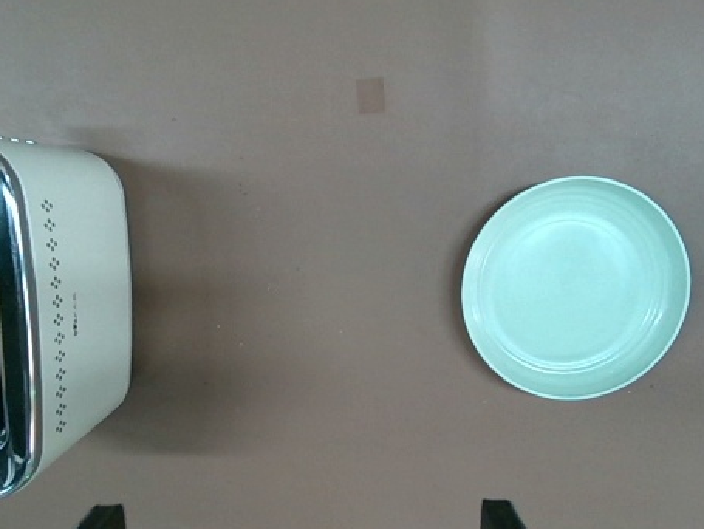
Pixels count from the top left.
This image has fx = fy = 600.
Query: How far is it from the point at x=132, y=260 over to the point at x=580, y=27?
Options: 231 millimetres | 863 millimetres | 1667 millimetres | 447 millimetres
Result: 447 millimetres
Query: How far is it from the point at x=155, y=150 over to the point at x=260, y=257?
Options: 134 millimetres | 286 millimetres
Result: 134 millimetres
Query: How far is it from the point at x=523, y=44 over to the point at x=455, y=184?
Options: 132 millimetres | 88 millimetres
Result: 132 millimetres
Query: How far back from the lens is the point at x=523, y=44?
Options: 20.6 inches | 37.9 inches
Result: 20.6 inches
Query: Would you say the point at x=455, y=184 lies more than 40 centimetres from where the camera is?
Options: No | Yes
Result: Yes
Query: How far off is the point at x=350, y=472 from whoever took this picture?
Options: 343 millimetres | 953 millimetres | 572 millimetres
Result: 572 millimetres
